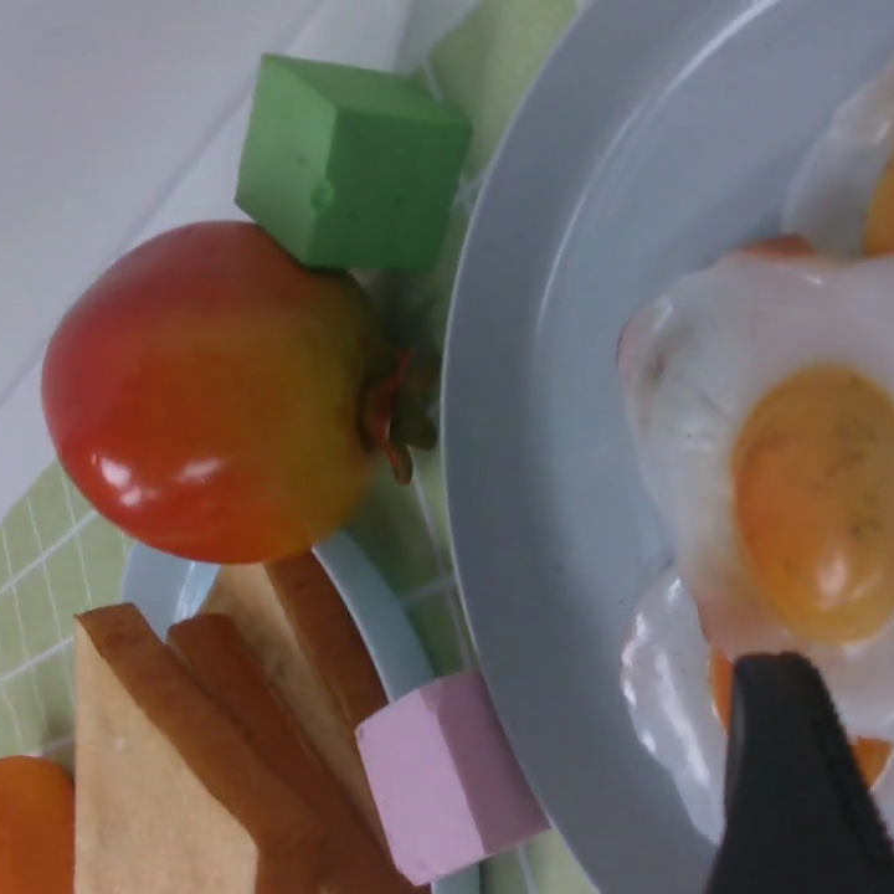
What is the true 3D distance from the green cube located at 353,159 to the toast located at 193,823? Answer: 6.3 inches.
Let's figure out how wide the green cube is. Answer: 1.8 inches.
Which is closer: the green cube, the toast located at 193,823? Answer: The green cube.
